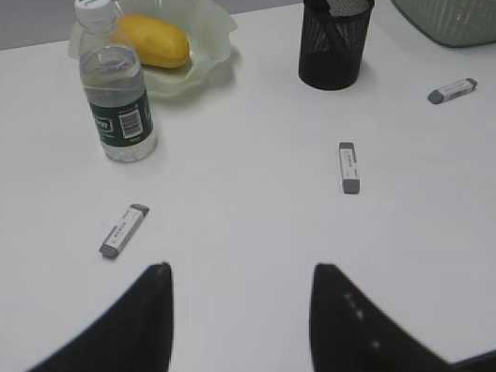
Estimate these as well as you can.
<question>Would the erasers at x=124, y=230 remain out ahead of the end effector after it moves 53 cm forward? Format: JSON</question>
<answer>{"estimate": false}</answer>
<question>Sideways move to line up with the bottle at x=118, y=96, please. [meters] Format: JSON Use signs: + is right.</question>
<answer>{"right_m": -0.112}</answer>
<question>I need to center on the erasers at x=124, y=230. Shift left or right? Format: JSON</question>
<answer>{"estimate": "left"}</answer>
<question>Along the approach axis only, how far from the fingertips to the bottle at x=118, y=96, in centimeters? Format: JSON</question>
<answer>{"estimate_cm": 33.9}</answer>
